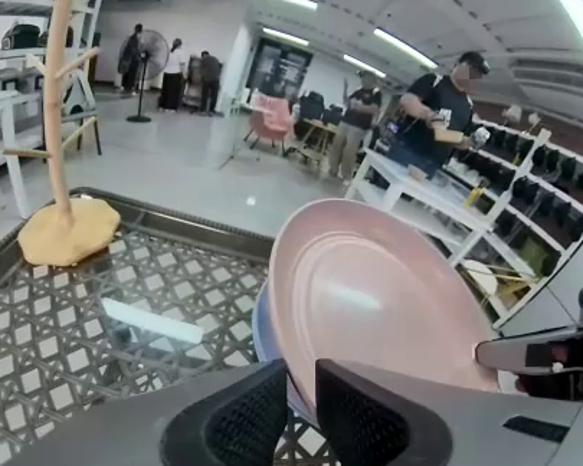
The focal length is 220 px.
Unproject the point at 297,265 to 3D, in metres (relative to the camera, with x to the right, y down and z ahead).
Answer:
(0.004, 0.023, 0.151)

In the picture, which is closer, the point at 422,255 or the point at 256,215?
the point at 422,255

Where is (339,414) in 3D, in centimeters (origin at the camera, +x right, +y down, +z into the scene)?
(1.9, 7.2, 6.8)

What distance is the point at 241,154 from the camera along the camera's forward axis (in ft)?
9.449

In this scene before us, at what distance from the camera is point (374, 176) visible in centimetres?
154.9

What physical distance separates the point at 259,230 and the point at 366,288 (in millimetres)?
1438

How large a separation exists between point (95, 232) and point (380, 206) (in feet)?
3.670

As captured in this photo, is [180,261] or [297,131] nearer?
[180,261]

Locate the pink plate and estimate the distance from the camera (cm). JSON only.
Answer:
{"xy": [385, 307], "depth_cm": 16.4}

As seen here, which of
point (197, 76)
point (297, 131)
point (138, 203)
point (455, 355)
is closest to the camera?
point (455, 355)

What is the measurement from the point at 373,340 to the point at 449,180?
3558 millimetres

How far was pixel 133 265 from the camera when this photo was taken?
26.4 centimetres

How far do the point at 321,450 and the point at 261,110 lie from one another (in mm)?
3023

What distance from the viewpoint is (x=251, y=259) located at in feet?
1.158

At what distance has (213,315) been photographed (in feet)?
0.822

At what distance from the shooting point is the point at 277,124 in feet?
10.718

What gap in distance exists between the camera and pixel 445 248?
266.0 centimetres

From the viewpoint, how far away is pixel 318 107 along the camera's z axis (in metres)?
3.478

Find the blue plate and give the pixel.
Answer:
[264, 324]
